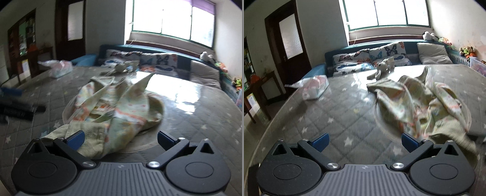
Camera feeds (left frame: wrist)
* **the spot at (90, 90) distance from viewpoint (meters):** 0.326
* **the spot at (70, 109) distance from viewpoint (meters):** 0.300
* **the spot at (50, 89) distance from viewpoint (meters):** 0.406
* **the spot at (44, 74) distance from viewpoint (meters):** 0.566
